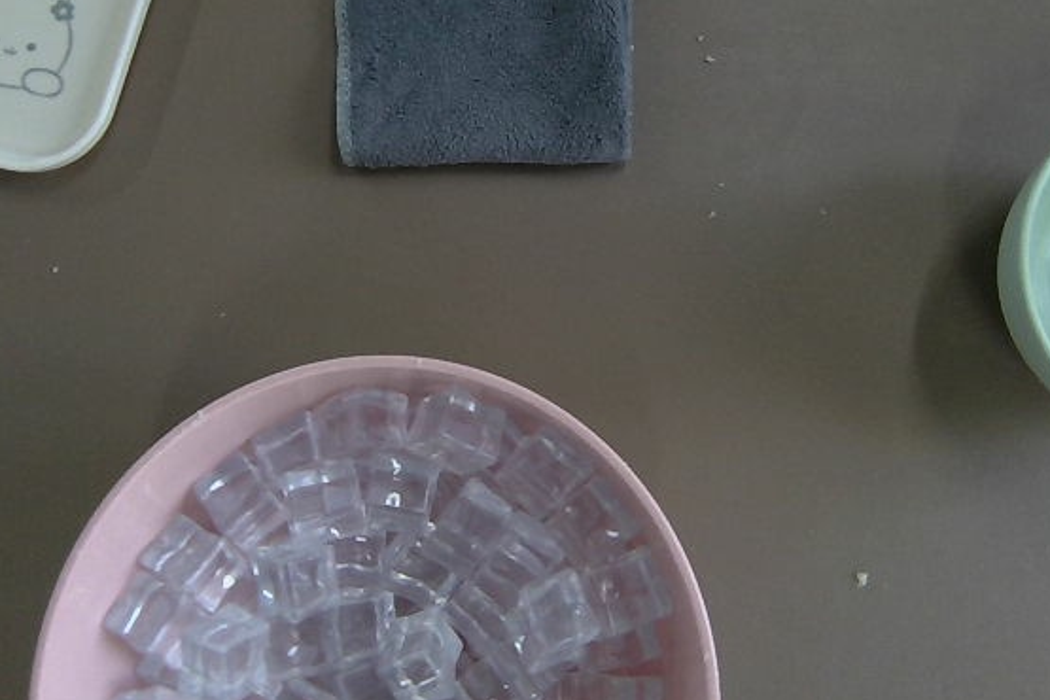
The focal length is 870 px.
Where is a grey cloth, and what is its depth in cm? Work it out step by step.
Position in the image: (485, 8)
Edge pixels: (338, 44), (631, 20)
Apparent size = √((631 - 338)² + (44 - 20)²) = 294 px
Real size ≈ 12.5 cm
Depth = focal length × real size / apparent size = 870 × 12.5 / 294 = 37.0 cm
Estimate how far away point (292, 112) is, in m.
0.379
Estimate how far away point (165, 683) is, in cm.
27.9
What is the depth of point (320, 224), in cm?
37.2
